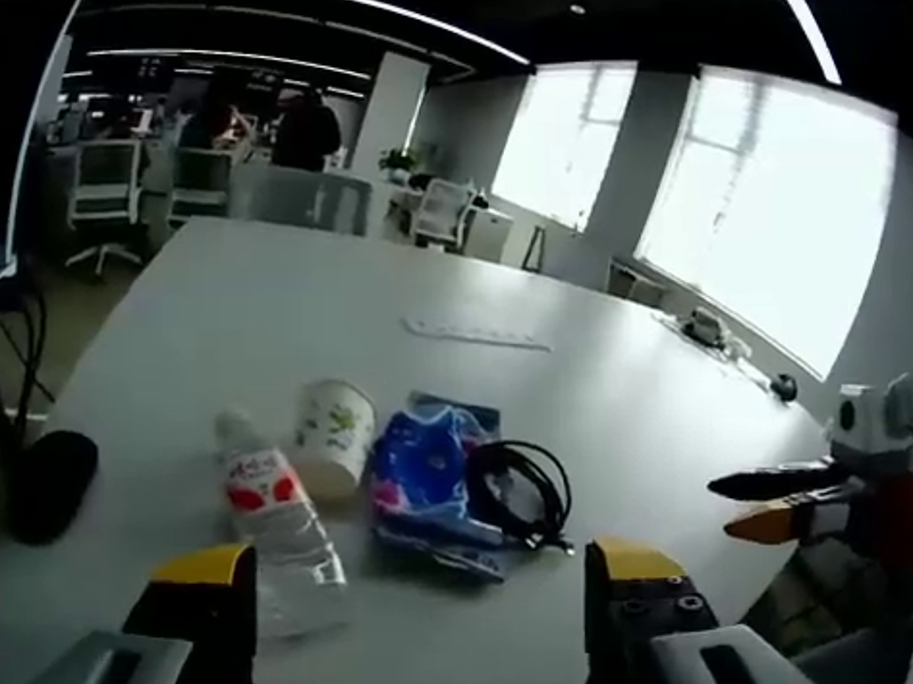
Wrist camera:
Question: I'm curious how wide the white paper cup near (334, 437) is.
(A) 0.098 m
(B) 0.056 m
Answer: (B)

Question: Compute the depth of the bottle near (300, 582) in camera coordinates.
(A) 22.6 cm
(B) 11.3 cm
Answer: (A)

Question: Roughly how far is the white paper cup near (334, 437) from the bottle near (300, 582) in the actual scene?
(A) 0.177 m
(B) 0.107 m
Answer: (B)

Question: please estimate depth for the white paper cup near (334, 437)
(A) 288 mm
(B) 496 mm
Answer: (A)

